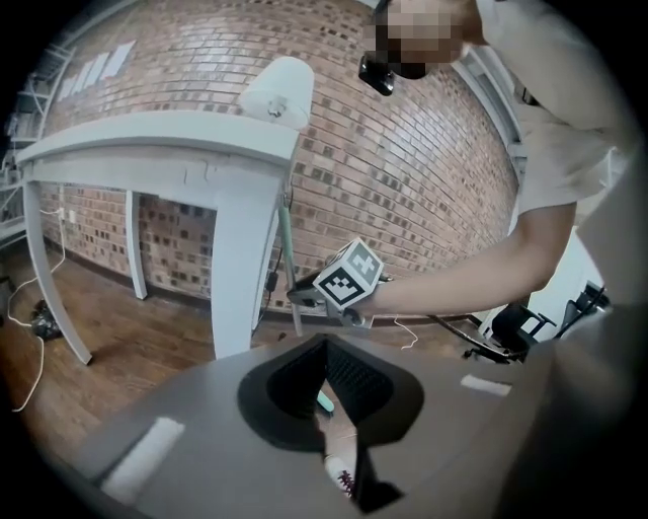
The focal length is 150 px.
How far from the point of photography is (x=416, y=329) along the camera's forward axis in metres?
1.226

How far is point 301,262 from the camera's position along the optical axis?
79.0 cm

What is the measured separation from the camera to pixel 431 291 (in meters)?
0.166

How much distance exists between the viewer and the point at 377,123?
61.3 centimetres

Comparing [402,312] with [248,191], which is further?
[402,312]

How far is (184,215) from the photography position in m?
0.557

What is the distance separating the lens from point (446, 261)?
1113 millimetres

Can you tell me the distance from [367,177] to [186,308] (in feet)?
4.033

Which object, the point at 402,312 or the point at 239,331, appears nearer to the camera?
the point at 239,331

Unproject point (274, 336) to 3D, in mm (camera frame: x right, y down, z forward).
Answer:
(-267, 430, 777)

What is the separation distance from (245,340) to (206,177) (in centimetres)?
19.1

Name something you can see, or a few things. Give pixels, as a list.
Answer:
- thin pole [286, 252]

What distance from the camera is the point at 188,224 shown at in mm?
576

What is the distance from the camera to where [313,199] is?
69.1 cm

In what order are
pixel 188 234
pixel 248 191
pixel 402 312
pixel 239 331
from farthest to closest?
pixel 188 234, pixel 402 312, pixel 239 331, pixel 248 191

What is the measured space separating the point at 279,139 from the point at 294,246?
66.3 cm

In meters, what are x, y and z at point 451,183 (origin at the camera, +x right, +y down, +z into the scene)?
(0.927, -0.542, 0.853)

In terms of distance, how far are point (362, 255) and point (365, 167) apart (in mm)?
672
